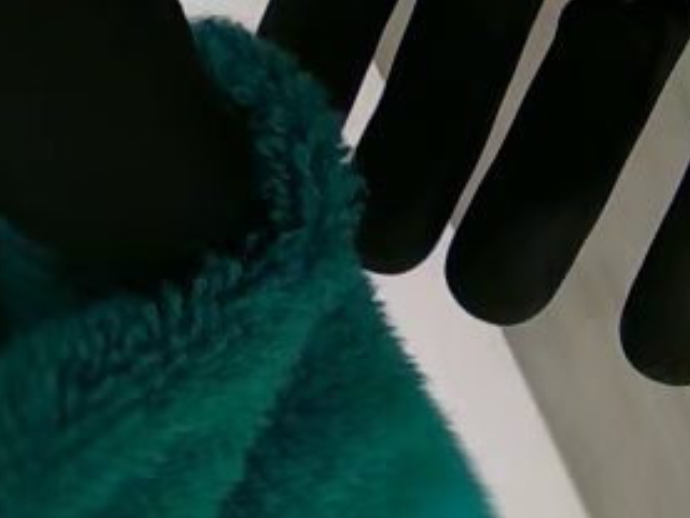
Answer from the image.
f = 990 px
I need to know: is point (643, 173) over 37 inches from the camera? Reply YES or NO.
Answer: NO.
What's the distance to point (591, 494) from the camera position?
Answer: 0.596 meters.
